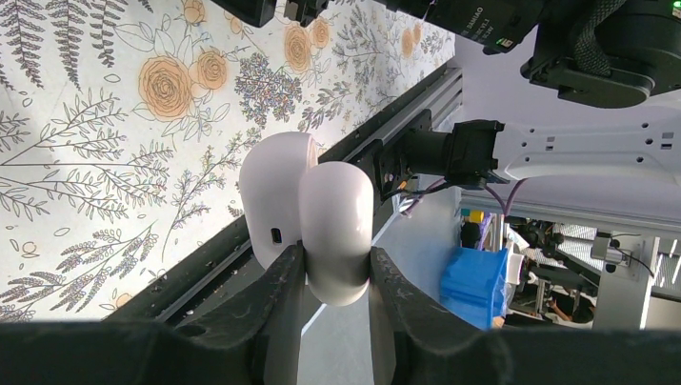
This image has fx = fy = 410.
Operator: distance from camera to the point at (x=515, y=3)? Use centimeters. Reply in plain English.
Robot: From the viewpoint of this photo, the point at (x=515, y=3) is 19.7 centimeters away.
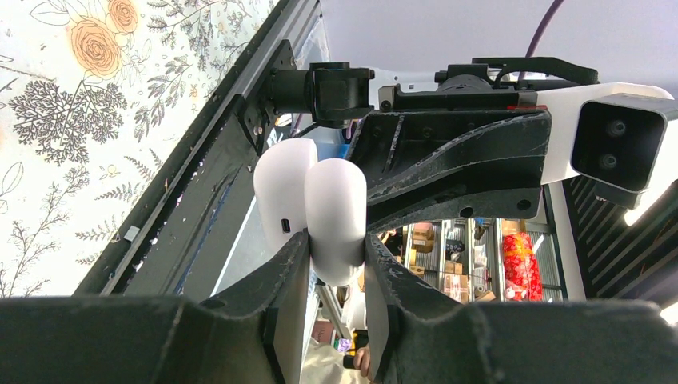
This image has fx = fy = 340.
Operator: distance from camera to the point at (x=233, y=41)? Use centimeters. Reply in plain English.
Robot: From the viewpoint of this photo, the point at (x=233, y=41) is 42.7 centimeters away.
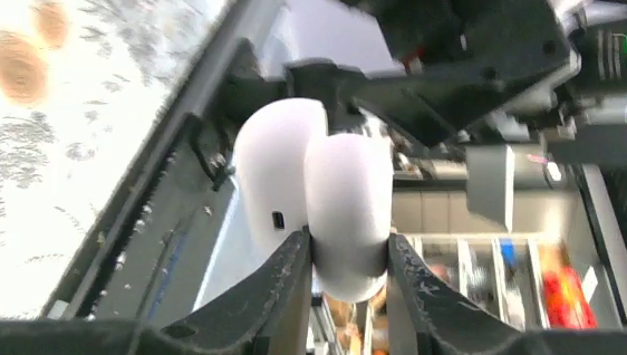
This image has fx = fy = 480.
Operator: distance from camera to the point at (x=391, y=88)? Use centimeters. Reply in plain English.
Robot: From the viewpoint of this photo, the point at (x=391, y=88) is 25.5 centimeters away.
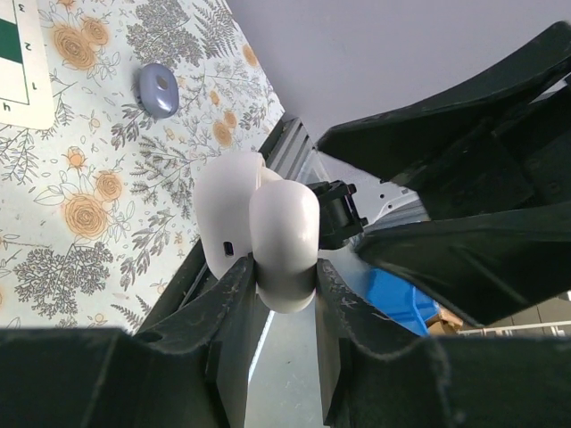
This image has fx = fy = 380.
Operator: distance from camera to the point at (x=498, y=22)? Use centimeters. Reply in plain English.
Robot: From the viewpoint of this photo, the point at (x=498, y=22) is 61.4 centimeters away.
